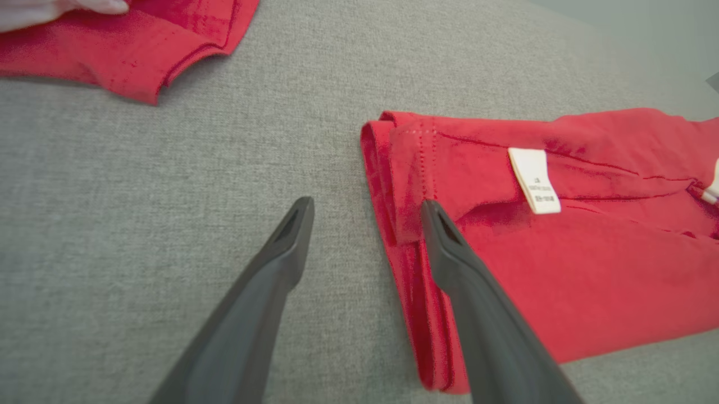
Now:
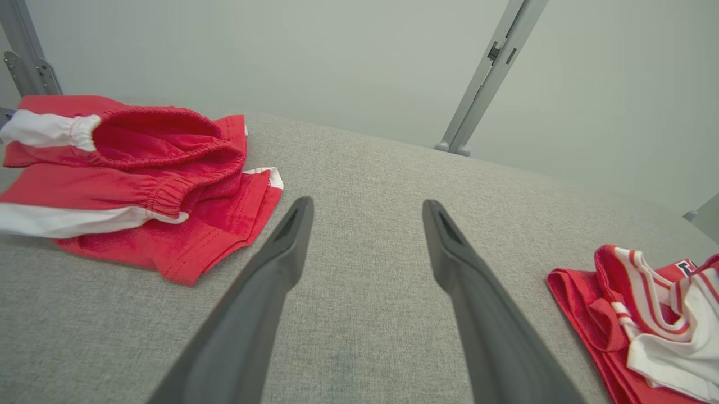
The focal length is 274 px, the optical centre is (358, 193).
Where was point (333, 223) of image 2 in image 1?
[338, 37]
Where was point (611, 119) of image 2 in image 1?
out of view
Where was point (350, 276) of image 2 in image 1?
[370, 98]
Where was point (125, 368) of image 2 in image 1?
[80, 205]
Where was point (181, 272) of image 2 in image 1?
[133, 80]
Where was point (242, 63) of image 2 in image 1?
out of view
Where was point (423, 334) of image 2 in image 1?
hidden
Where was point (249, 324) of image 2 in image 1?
on the gripper
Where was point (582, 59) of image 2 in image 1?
out of view
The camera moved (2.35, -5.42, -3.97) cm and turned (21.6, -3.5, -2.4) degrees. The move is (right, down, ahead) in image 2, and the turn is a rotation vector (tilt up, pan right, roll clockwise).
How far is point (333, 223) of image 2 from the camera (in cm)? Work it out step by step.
Same point in image 1: (338, 37)
Lens distortion: small
With the camera's turn undone = (338, 37) rotated by (-21.6, 3.5, 2.4) degrees = (360, 154)
Parallax in y = 154 − 223 = -69 px
Pixels from centre = 154 − 193 = -39 px
Depth = (focal length × move down − pixels from centre × move ahead) / parallax = (274 × (-5.42) − (-39) × (-3.97)) / (-69) = (-1485.08 − 154.83) / (-69) = -1639.91 / (-69) = 23.8 cm
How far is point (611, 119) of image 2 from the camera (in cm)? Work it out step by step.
Same point in image 1: out of view, so can't triangulate
Estimated depth ≈ 69.0 cm
